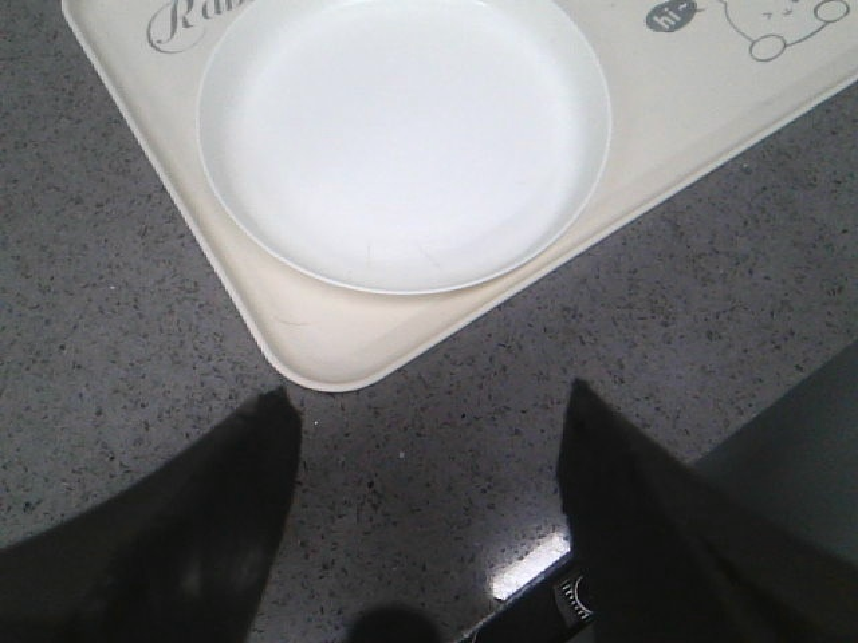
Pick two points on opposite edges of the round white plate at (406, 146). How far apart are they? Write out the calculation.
True size ≈ 18.1 cm
Edge pixels: (200, 146), (606, 146)
Apparent size = 606 - 200 = 406 px
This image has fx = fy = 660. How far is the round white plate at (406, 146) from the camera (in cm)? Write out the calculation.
Depth = focal length × true size / apparent size = 660 × 18.1 / 406 = 29.4 cm
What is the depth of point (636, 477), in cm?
8.9
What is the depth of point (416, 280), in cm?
28.2
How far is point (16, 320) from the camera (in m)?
0.277
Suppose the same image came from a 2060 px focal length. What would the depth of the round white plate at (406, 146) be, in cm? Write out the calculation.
Depth = focal length × true size / apparent size = 2060 × 18.1 / 406 = 91.8 cm
